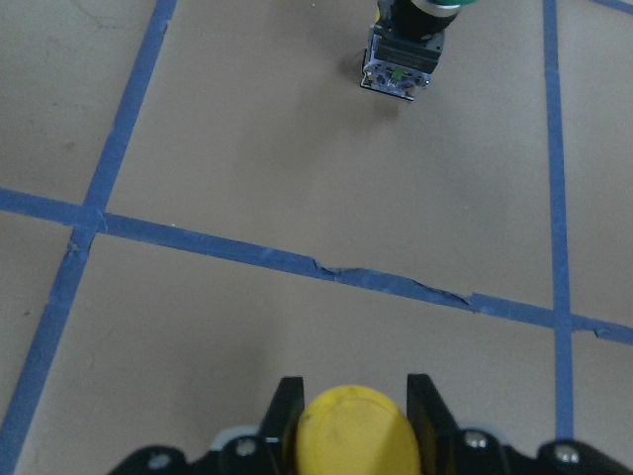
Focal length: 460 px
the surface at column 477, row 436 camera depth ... 4.5 in
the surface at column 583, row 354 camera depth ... 9.3 in
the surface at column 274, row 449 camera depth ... 4.6 in
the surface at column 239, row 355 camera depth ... 8.0 in
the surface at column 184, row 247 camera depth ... 8.3 in
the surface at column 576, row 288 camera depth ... 9.7 in
